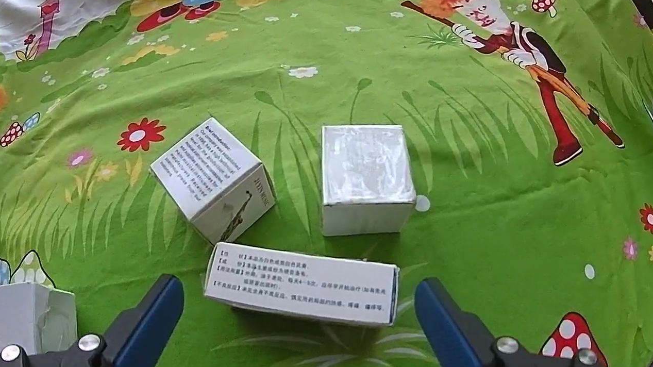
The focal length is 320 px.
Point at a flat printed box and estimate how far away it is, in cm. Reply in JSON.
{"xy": [303, 288], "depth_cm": 11.2}
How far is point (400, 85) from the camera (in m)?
0.206
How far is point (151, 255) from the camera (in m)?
0.159
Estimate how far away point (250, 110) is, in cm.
20.5
